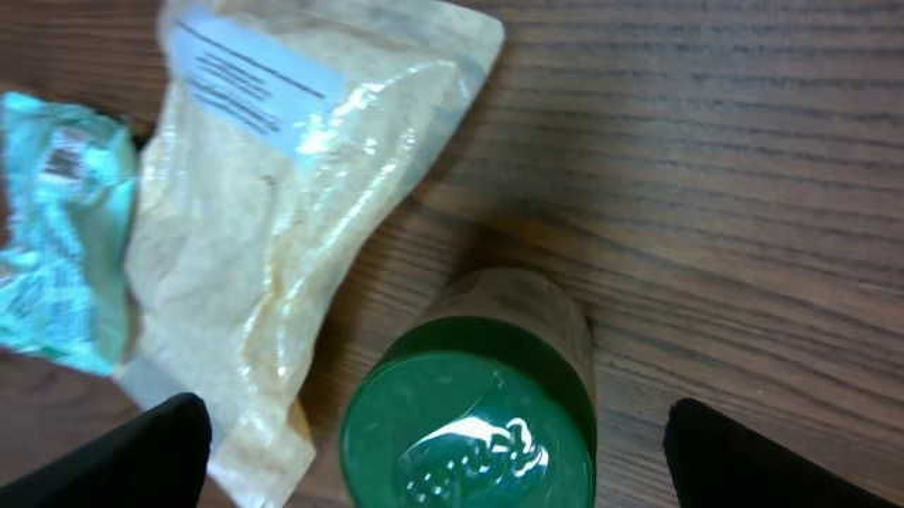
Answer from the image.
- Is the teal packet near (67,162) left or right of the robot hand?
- I'm going with left.
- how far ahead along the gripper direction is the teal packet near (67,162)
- Around 0.124m forward.
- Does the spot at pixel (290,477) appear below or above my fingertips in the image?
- The spot at pixel (290,477) appears below the fingertips in the image.
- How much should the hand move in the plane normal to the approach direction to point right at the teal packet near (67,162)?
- It's 0.168m left and 0.024m up in the gripper's frame.
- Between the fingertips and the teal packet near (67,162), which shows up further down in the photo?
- In the photo, the fingertips appear further down.
